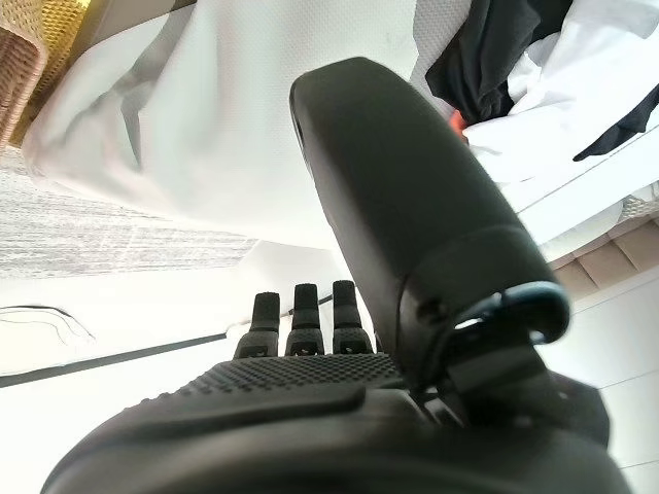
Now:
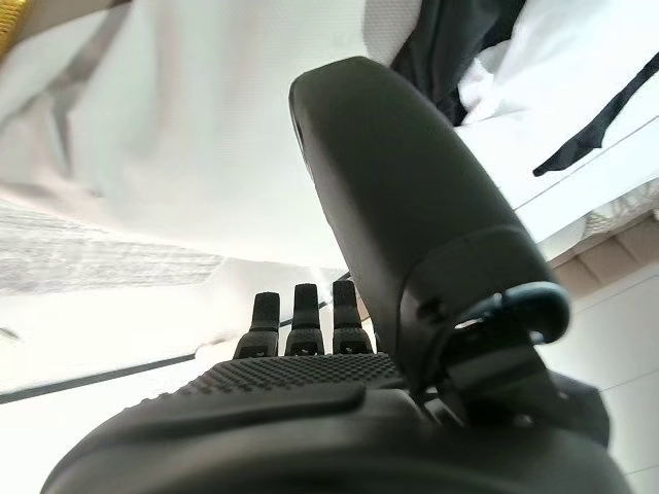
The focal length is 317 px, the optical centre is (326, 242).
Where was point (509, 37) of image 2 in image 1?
[559, 31]
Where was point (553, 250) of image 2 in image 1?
[588, 234]
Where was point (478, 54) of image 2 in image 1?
[527, 47]
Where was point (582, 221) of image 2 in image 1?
[619, 205]
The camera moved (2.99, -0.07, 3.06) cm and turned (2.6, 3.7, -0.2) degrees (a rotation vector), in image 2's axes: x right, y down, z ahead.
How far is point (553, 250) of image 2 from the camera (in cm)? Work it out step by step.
Same point in image 1: (588, 234)
Lens distortion: small
Corrected for the turn = (588, 234) rotated by (-2.6, -3.7, 0.2) degrees = (555, 249)
Parallax in x = 555 − 553 = 2 px, too small to triangulate
Depth by eye ≈ 175.0 cm
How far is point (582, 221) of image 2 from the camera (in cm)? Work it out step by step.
Same point in image 1: (619, 205)
Lens distortion: small
Corrected for the turn = (619, 205) rotated by (-2.6, -3.7, 0.2) degrees = (582, 222)
Parallax in y = 222 − 221 = 1 px, too small to triangulate
Depth by eye ≈ 164.2 cm
